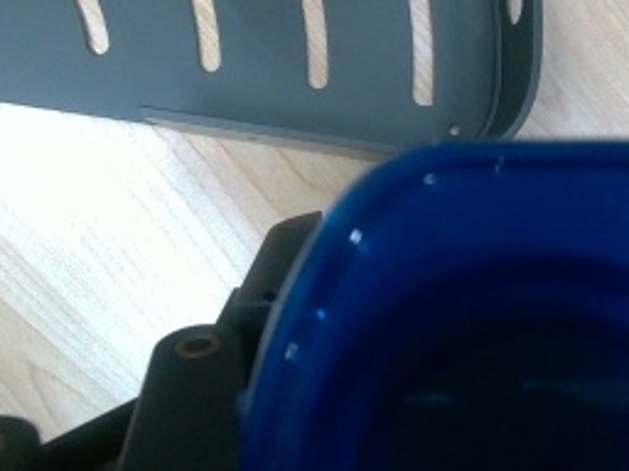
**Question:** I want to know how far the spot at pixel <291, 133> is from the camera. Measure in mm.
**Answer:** 194 mm

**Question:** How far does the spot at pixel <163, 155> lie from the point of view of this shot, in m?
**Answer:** 0.207 m

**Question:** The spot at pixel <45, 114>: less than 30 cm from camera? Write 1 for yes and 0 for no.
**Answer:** 1

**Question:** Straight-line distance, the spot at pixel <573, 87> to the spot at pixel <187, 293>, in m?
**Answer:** 0.170 m

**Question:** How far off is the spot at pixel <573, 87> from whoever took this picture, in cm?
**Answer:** 19.9 cm

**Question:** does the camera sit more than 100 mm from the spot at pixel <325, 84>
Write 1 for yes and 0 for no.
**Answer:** 1

